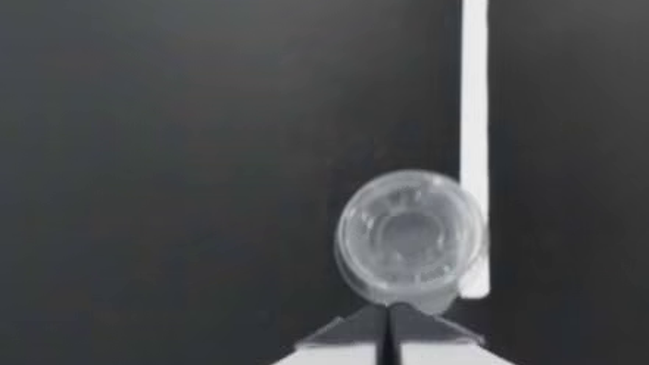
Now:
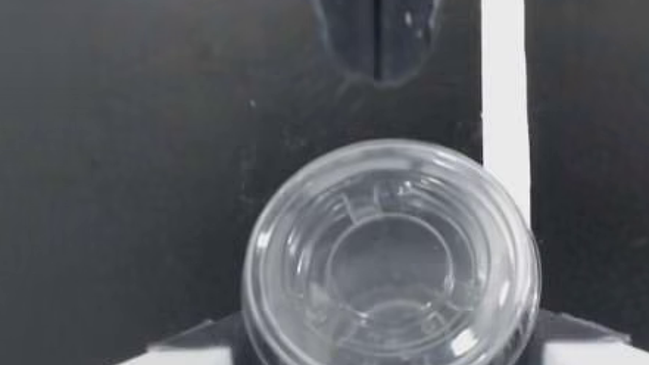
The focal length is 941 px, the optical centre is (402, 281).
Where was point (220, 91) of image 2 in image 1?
[310, 150]
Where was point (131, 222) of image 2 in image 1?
[261, 222]
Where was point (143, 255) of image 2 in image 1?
[269, 239]
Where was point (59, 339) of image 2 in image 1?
[223, 283]
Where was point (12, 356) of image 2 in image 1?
[197, 292]
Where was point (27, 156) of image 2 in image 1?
[198, 185]
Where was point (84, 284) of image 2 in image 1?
[236, 255]
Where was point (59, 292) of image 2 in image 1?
[222, 258]
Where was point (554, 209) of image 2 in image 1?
[502, 216]
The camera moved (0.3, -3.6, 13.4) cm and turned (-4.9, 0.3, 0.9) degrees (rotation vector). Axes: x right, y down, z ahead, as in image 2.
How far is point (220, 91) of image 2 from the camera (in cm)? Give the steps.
In image 1: (310, 150)
Lens distortion: small
With the camera's turn undone = (310, 150) rotated by (4.9, -0.3, -0.9) degrees = (301, 68)
Parallax in x = 301 − 220 = 81 px
Pixels from centre = 301 − 402 = -101 px
Depth = (focal length × move right − pixels from centre × move ahead) / parallax = (941 × 0.3 − (-101) × 13.4) / 81 = (282.3 − (-1353.4)) / 81 = 1635.7 / 81 = 20.2 cm
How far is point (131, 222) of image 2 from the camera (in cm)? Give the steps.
In image 1: (261, 222)
Lens distortion: small
With the camera's turn undone = (261, 222) rotated by (4.9, -0.3, -0.9) degrees = (253, 143)
Parallax in x = 253 − 131 = 122 px
Pixels from centre = 253 − 402 = -149 px
Depth = (focal length × move right − pixels from centre × move ahead) / parallax = (941 × 0.3 − (-149) × 13.4) / 122 = (282.3 − (-1996.6)) / 122 = 2278.9 / 122 = 18.7 cm
